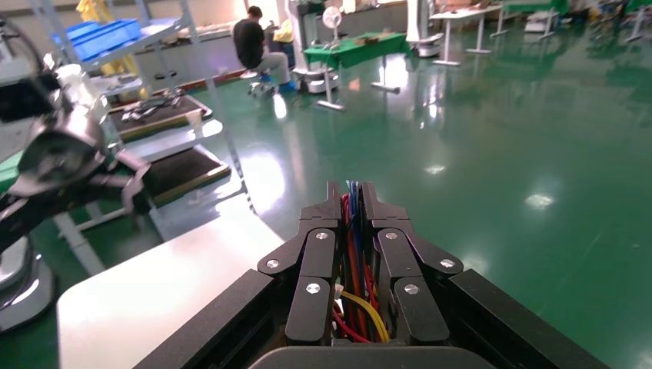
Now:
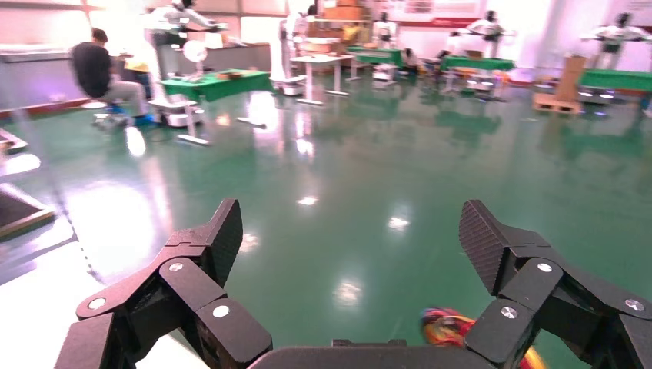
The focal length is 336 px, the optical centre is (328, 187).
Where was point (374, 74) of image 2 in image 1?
[526, 26]
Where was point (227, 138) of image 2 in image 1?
[360, 104]
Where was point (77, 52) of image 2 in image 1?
[236, 29]
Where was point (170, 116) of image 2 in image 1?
[309, 83]
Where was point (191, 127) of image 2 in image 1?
[328, 93]
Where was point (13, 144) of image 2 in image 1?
[205, 112]
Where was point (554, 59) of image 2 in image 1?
out of view
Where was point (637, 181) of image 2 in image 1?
out of view
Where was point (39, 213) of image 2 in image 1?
[220, 168]
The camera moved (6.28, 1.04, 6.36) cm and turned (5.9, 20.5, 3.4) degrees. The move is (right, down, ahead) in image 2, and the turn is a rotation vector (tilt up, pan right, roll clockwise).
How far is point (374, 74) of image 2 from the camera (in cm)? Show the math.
In image 1: (526, 26)
Lens distortion: small
Corrected for the turn = (526, 26) rotated by (-5.9, -20.5, -3.4) degrees = (376, 77)
Shift in y = 77 - 74 = 3 px, too small to triangulate
Depth ~ 679.0 cm
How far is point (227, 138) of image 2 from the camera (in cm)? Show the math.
In image 1: (360, 104)
Lens distortion: small
Corrected for the turn = (360, 104) rotated by (-5.9, -20.5, -3.4) degrees = (234, 140)
Shift in x = 234 - 227 = 7 px, too small to triangulate
Depth ~ 379.3 cm
